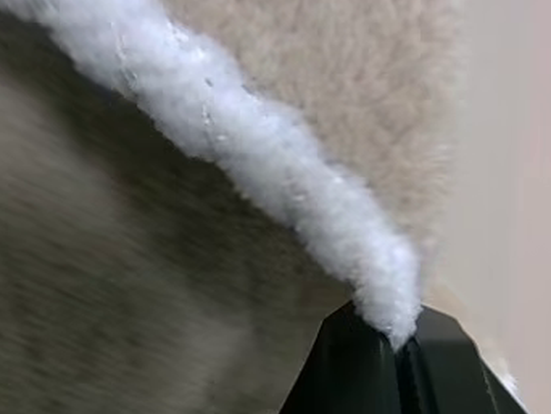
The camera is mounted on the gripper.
From the lens, the surface at x=248, y=285 is about 87 millimetres away.
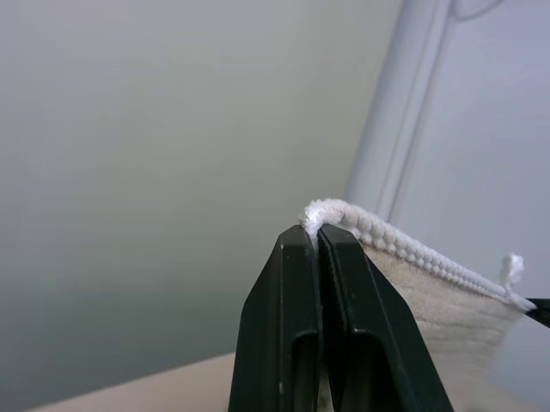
From the lens, the surface at x=416, y=40 is about 801 millimetres away.
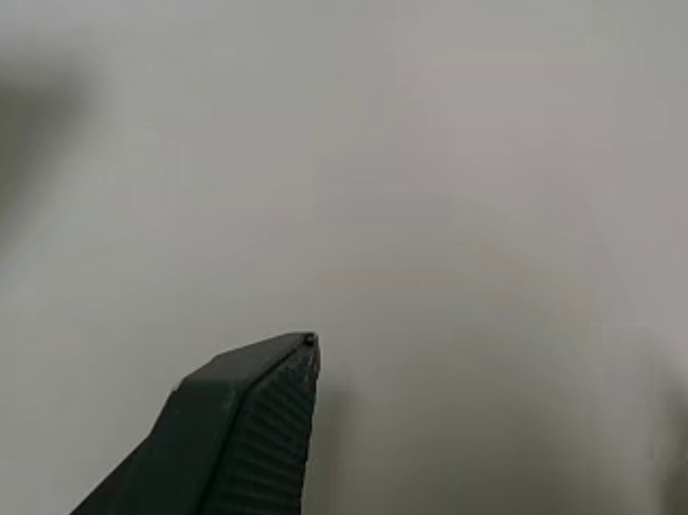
From the lens, the surface at x=577, y=392 is about 132 millimetres away.
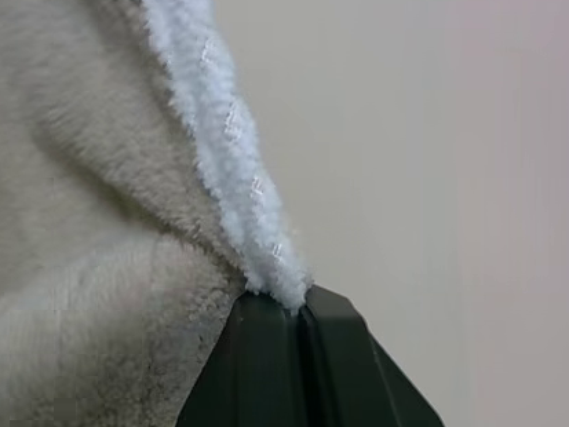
From the lens, the surface at x=59, y=375 is about 84 millimetres away.
